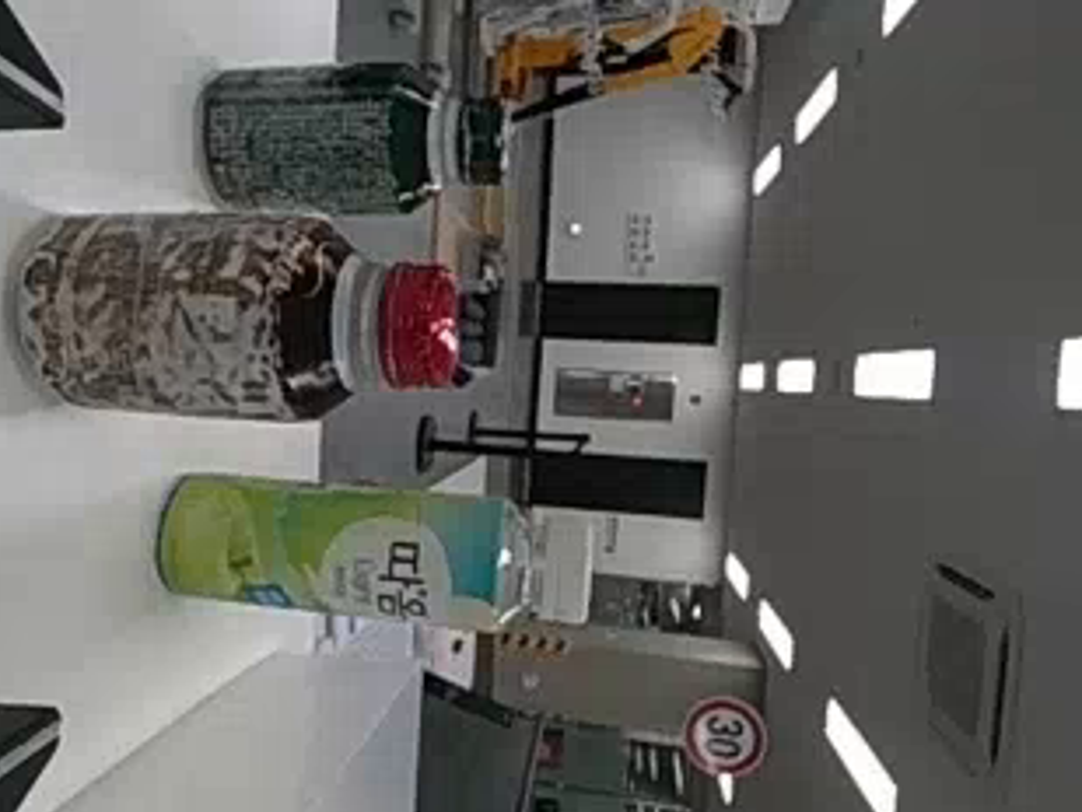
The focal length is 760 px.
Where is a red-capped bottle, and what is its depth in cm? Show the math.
Location: (201, 316)
Edge pixels: (238, 215), (238, 418)
Size in the image = 418 − 215 = 203 px
True size ≈ 6.1 cm
Depth = focal length × true size / size in the image = 760 × 6.1 / 203 = 22.8 cm
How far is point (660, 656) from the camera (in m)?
7.548
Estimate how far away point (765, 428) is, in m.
8.190
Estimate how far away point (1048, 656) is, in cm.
287.6
